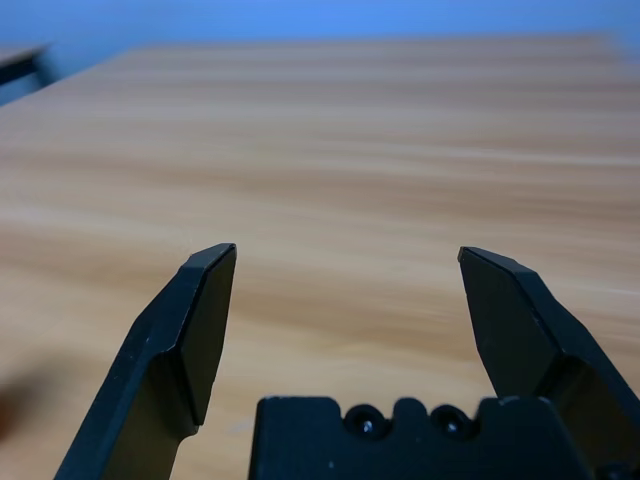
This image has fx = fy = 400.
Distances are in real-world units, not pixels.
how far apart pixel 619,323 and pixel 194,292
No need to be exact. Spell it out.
two hundred eighty-three millimetres
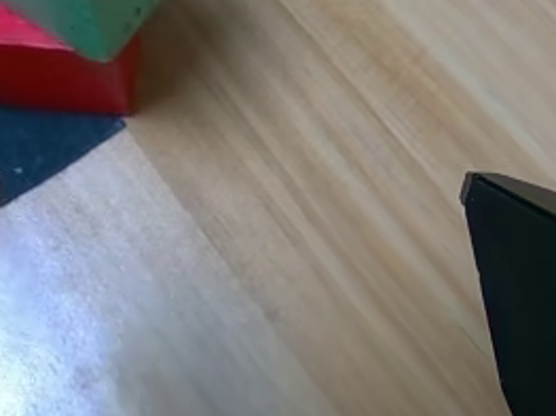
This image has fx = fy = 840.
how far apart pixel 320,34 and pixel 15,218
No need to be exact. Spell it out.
ninety-six millimetres
